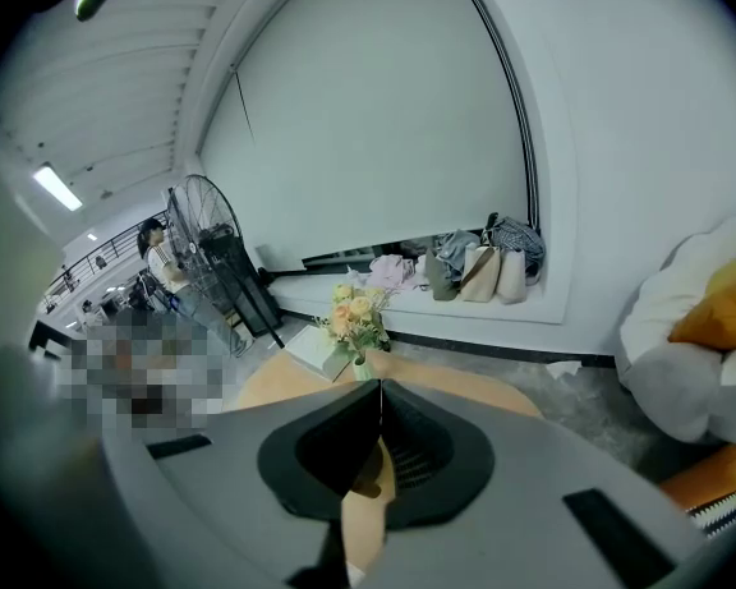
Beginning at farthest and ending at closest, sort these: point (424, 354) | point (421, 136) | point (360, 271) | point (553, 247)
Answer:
point (360, 271) → point (424, 354) → point (421, 136) → point (553, 247)

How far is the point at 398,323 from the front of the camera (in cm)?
117.0

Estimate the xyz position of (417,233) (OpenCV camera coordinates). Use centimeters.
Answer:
(27.1, -34.4, 102.6)

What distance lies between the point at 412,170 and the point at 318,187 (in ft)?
2.171

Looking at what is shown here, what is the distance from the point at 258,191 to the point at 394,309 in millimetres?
1639

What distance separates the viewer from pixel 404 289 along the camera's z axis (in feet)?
3.618

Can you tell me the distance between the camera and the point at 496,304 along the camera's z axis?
2.426 ft

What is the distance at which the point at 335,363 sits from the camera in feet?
1.972

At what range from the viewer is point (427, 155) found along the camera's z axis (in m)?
0.760

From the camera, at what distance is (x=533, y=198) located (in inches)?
24.27

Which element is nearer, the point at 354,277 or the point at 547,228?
the point at 547,228

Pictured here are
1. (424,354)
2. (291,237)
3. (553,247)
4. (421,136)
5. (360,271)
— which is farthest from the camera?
(291,237)

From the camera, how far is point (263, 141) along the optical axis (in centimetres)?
120.3

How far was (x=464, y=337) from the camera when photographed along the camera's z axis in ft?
3.091

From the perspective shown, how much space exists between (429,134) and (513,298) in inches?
32.04

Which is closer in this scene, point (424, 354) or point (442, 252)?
point (442, 252)

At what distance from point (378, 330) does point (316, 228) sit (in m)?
1.264

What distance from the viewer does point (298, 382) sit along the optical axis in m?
0.633

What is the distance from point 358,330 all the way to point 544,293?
0.746 meters

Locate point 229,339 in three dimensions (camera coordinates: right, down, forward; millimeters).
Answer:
(-1438, 460, 1779)

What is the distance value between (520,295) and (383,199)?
2.758ft

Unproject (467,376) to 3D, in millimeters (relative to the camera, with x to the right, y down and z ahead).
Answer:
(258, 219, 450)

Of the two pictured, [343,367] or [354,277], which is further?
[354,277]
